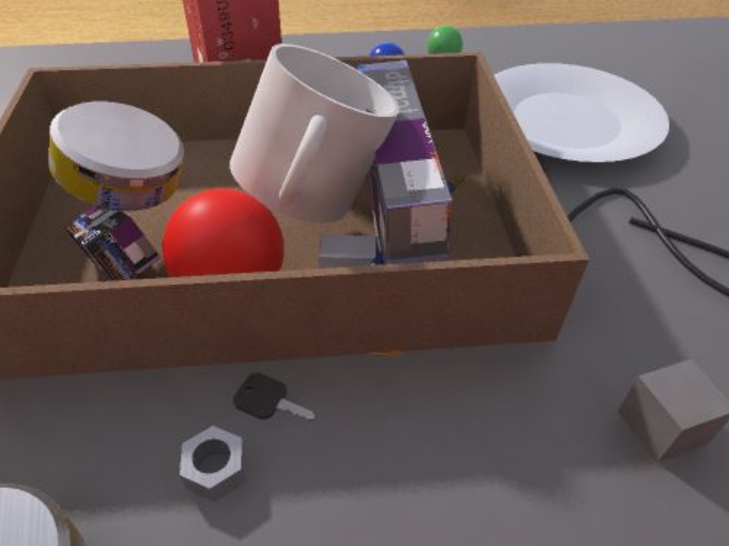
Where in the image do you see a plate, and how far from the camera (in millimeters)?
(583,113), 602 millimeters

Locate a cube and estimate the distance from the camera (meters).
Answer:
(675, 410), 0.326 meters

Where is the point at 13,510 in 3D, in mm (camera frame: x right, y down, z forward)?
(-166, 112, 279)

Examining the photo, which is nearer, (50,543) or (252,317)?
(50,543)

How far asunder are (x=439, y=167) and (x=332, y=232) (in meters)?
0.121

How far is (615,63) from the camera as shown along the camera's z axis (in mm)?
686

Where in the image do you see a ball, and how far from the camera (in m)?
(444, 41), 0.648 m

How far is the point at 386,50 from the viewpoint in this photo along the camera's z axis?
24.13 inches

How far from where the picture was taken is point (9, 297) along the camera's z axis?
1.060 feet

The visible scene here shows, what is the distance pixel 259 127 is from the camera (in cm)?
37.9

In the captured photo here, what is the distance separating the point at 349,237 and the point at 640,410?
21.9 centimetres

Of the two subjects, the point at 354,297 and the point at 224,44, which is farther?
the point at 224,44

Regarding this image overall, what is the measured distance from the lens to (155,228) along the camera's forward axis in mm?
470

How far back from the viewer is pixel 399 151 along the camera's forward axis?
0.394 m

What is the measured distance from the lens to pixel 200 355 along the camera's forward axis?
1.234 feet

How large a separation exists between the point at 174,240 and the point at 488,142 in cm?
27.5

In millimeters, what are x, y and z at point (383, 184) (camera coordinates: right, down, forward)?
(11, -54, 370)

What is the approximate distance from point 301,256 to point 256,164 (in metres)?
0.090

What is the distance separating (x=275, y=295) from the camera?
34.5 centimetres

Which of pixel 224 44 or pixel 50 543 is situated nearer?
pixel 50 543
